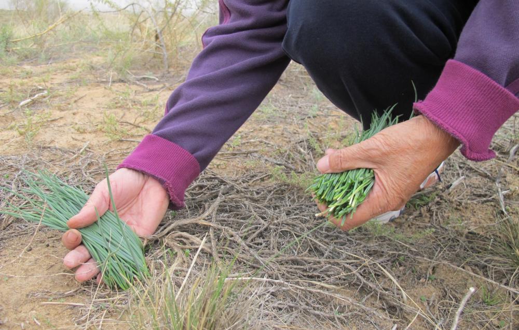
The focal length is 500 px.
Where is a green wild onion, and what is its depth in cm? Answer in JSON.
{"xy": [349, 180], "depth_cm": 58.7}
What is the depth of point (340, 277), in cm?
63.3
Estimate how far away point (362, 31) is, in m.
0.629
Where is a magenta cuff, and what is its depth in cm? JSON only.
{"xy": [165, 165], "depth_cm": 64.2}
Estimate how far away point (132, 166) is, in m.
0.636
